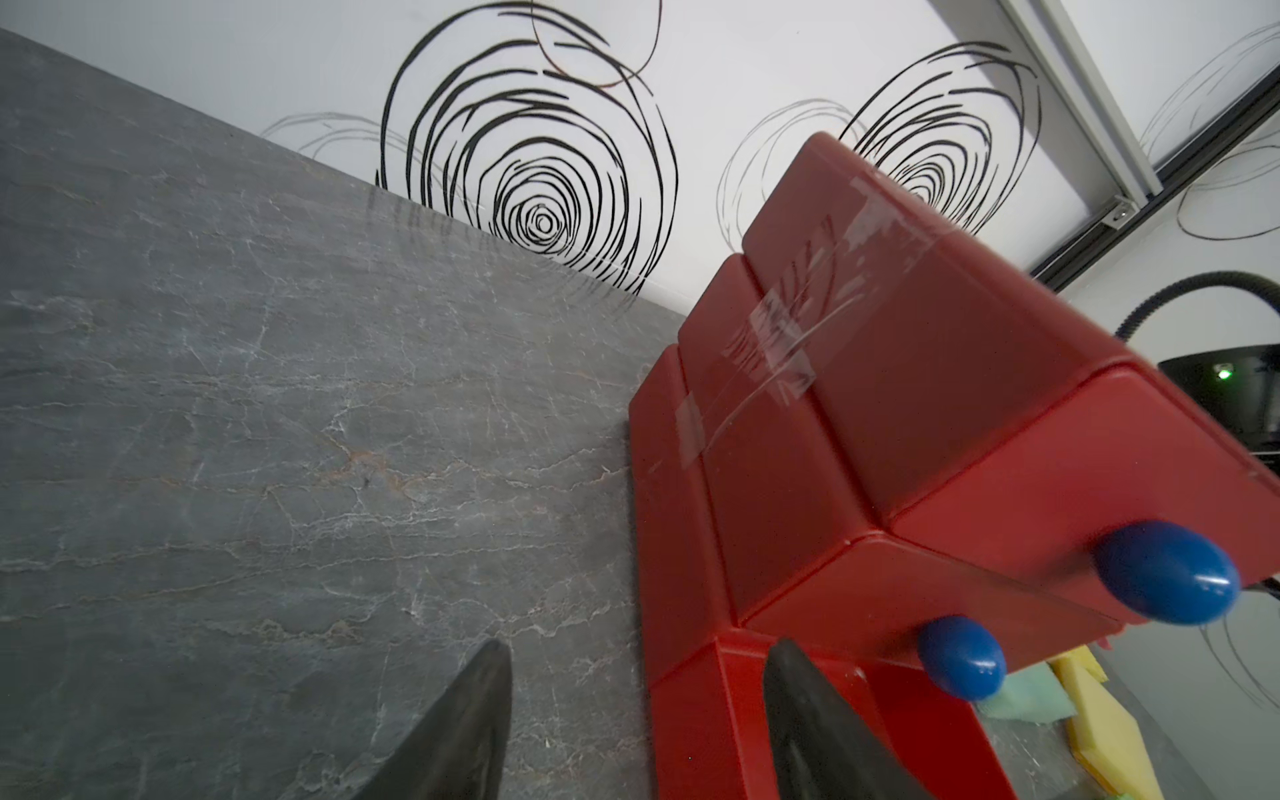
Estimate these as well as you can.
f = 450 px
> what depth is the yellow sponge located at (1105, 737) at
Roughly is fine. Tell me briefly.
Somewhere near 41 centimetres.
